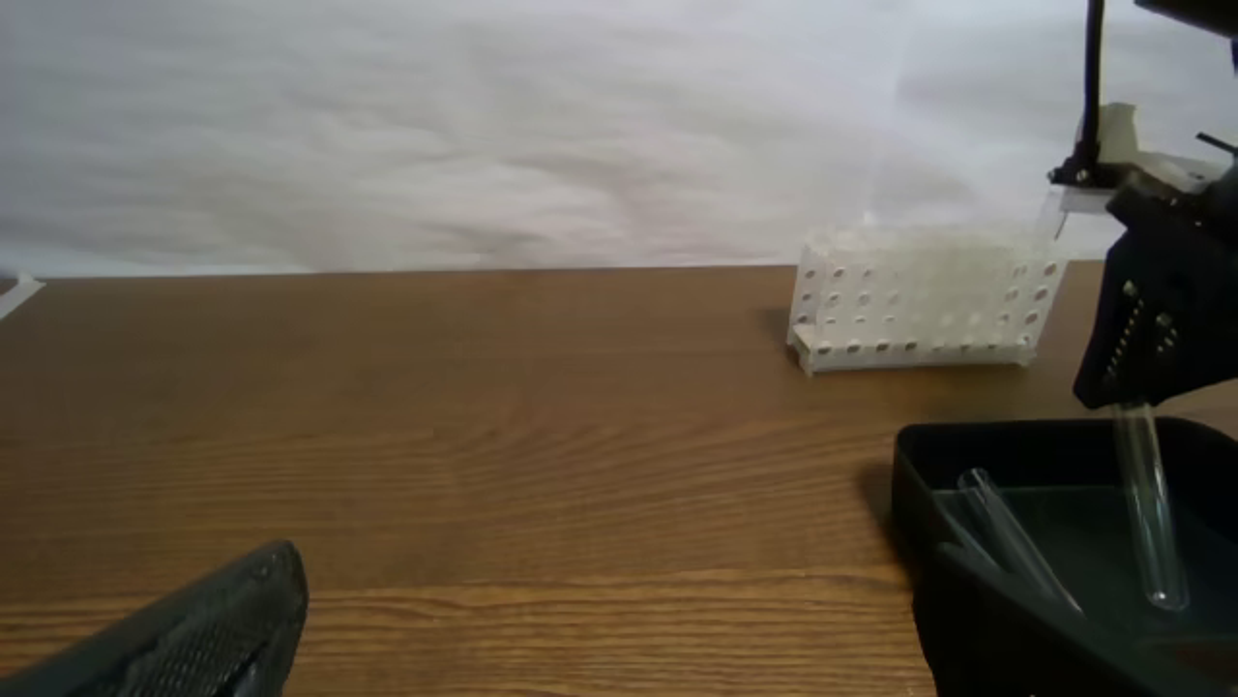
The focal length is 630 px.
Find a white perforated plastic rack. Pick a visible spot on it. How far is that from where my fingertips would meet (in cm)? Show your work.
Where the fingertips would meet: at (607, 582), depth ~ 9.6 cm
White perforated plastic rack: at (925, 297), depth ~ 44.8 cm
Ahead = object depth - fingertip depth = 44.8 - 9.6 = 35.2 cm
Right of the fingertips ~ 23.0 cm
Down from the fingertips ~ -7.4 cm
Straight-line distance = sqrt(ahead**2 + right**2 + down**2) = sqrt(35.2**2 + 23.0**2 + (-7.4)**2) = 42.7 cm
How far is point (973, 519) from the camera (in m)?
0.33
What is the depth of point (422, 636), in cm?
28.0
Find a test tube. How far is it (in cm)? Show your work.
Position in the image: (1163, 577)
Edge pixels: (1127, 403), (1168, 608)
Size in the image = sqrt((1168 - 1127)**2 + (608 - 403)**2) = 209 px
Actual size ~ 9.7 cm
Distance = focal length * actual size / size in the image = 630 * 9.7 / 209 = 29.2 cm
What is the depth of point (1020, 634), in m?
0.07
